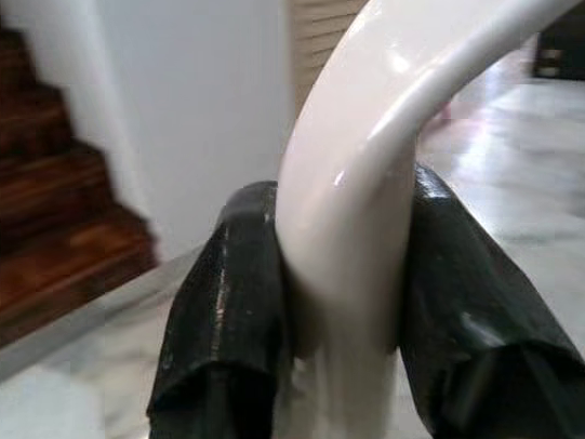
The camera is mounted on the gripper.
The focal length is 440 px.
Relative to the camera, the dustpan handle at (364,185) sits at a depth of 0.056 m.
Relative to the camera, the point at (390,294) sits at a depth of 0.068 m.
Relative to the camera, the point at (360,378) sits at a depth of 0.078 m.
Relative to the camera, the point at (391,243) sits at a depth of 0.062 m.
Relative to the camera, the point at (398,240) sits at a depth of 0.063 m.
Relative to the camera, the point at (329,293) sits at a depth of 0.065 m.
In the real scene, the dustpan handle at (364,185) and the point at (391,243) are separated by 0.011 m, point to point.
